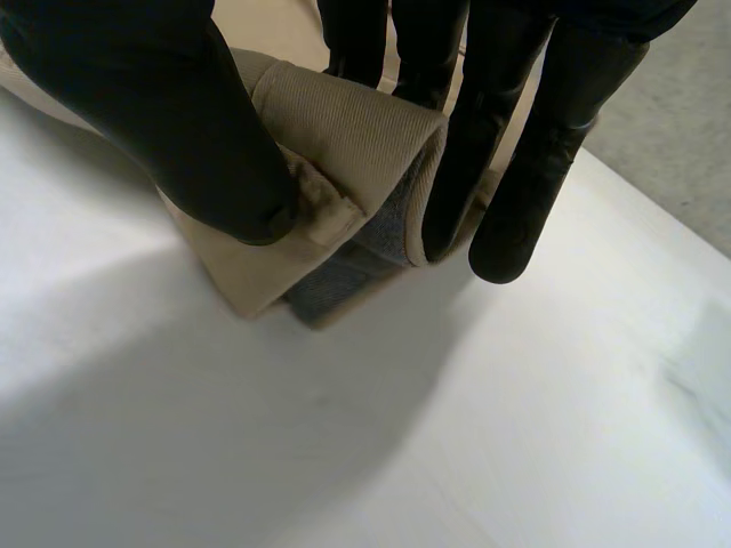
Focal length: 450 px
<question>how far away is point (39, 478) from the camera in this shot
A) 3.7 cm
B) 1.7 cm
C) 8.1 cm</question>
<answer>C) 8.1 cm</answer>
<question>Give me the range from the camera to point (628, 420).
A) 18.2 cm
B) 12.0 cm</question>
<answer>A) 18.2 cm</answer>
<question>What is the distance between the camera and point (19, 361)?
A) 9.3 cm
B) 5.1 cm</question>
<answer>A) 9.3 cm</answer>
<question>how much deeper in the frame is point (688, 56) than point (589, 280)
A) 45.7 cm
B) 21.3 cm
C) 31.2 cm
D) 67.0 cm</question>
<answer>B) 21.3 cm</answer>
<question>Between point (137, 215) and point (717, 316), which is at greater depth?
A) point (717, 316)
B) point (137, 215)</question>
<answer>A) point (717, 316)</answer>
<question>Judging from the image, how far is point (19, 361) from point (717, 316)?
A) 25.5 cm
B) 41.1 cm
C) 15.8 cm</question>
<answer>B) 41.1 cm</answer>
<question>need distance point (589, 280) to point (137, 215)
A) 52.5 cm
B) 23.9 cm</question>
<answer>B) 23.9 cm</answer>
